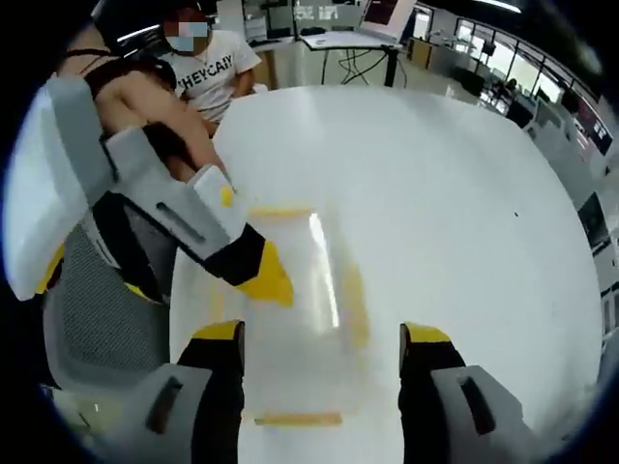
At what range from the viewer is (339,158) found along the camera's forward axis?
317 mm

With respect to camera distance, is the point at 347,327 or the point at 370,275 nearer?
the point at 347,327

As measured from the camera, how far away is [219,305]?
210 mm

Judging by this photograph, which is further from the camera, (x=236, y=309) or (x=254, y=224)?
(x=254, y=224)

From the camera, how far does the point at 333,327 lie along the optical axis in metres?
0.198

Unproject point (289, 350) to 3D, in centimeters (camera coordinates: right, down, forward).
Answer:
(-2.8, 11.9, 18.7)

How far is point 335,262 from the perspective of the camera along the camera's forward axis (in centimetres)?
23.3

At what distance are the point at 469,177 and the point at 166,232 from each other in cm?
43.7

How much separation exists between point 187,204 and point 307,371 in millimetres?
191

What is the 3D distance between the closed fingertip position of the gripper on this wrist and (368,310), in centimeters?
9.2

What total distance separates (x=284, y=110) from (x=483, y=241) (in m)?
0.476

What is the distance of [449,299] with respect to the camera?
8.01 inches

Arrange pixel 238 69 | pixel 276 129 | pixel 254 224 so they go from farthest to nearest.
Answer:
pixel 238 69 → pixel 276 129 → pixel 254 224

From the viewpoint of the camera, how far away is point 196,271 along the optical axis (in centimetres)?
23.1

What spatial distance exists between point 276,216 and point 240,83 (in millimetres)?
795

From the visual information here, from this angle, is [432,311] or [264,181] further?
[264,181]

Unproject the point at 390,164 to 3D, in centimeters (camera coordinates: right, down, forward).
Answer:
(12.1, -11.6, 30.9)

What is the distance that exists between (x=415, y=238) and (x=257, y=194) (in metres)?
0.226

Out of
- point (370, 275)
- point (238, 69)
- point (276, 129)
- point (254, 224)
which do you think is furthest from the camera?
point (238, 69)

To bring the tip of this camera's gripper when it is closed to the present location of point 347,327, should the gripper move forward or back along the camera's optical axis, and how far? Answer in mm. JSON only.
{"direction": "forward", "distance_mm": 70}

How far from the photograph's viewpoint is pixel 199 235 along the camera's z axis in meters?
0.074

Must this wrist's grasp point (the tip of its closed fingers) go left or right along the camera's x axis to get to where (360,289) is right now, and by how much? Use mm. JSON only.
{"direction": "right", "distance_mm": 37}

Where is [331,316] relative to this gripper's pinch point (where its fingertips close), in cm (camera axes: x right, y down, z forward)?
(0.4, 3.0, 7.6)

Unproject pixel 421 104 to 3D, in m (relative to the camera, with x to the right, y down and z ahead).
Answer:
(0.299, -0.374, 0.443)

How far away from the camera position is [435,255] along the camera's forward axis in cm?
23.1

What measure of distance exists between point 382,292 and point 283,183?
0.662 feet

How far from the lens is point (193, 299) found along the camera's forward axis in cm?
21.3
